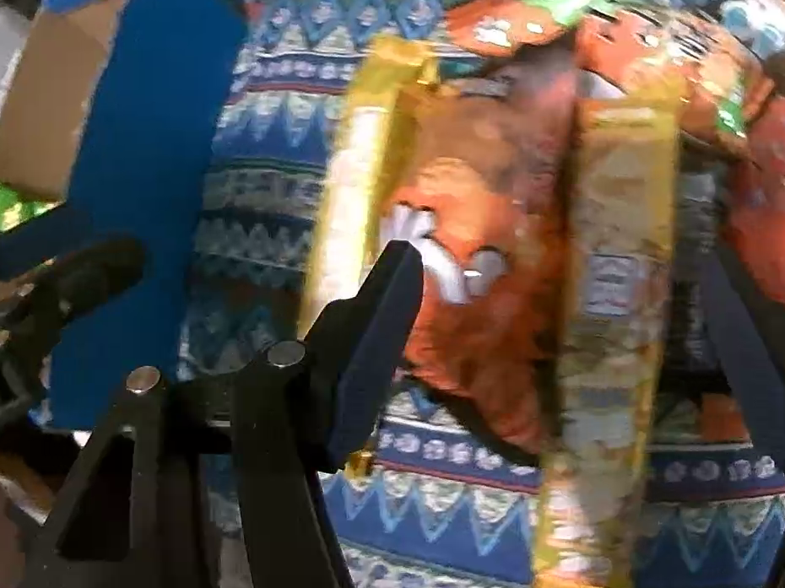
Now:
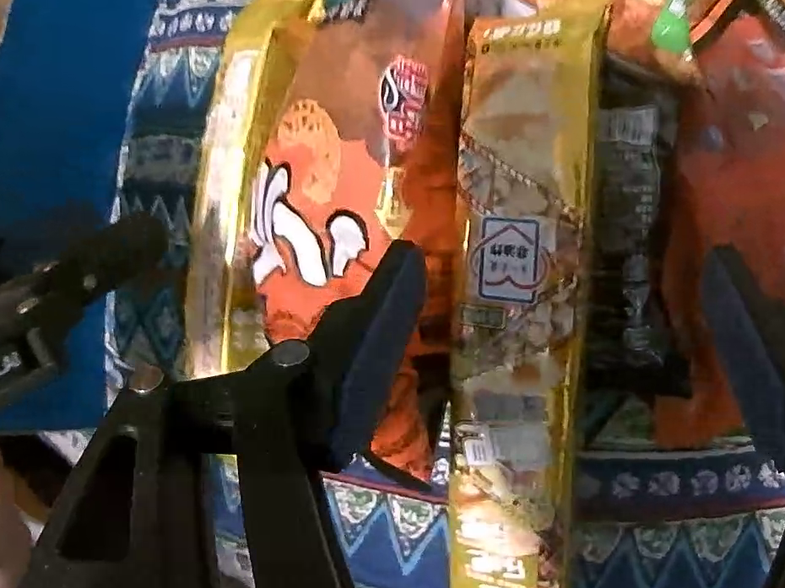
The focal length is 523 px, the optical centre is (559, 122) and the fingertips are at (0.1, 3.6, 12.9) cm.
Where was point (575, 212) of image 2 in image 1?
[661, 251]
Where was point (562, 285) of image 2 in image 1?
[649, 304]
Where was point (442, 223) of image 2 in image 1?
[555, 257]
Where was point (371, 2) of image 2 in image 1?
[509, 85]
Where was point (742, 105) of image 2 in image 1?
[778, 171]
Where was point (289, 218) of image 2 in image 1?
[434, 251]
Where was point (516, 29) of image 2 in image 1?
[618, 112]
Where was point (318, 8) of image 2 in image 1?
[432, 74]
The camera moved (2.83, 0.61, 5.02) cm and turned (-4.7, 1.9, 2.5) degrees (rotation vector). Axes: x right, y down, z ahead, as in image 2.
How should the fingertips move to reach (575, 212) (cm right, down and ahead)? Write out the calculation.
Same point in image 1: (661, 251)
Lens distortion: small
Corrected for the turn = (661, 251) rotated by (4.7, -1.9, -2.5) degrees = (646, 202)
Disparity in x = 646 - 575 = 71 px
Pixels from centre = 646 - 559 = 87 px
Depth = (focal length * move right - pixels from centre * move ahead) / disparity = (523 * 2.83 - 87 * 5.02) / 71 = (1480.09 - 436.74) / 71 = 1043.35 / 71 = 14.7 cm
Right of the camera = (x - centre x) * depth / focal length = (575 - 559) * 14.7 / 523 = 0.4 cm
Down from the camera = (y - centre y) * depth / focal length = (212 - 122) * 14.7 / 523 = 2.5 cm
From the fingertips = (right, down, depth) - fingertips = (0.4, 2.5, 14.7) - (0.1, 3.6, 12.9) = (0.3, -1.1, 1.8) cm
Is that point where the fingertips would close? no
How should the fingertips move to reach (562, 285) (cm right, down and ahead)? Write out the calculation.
Same point in image 1: (649, 304)
Lens distortion: too large to triangulate
Estimated depth ~ 13.4 cm
Right of the camera = (x - centre x) * depth / focal length = (562 - 559) * 13.4 / 523 = 0.1 cm
Down from the camera = (y - centre y) * depth / focal length = (285 - 122) * 13.4 / 523 = 4.2 cm
From the fingertips = (right, down, depth) - fingertips = (0.1, 4.2, 13.4) - (0.1, 3.6, 12.9) = (0.0, 0.6, 0.5) cm
Is that point where the fingertips would close? yes
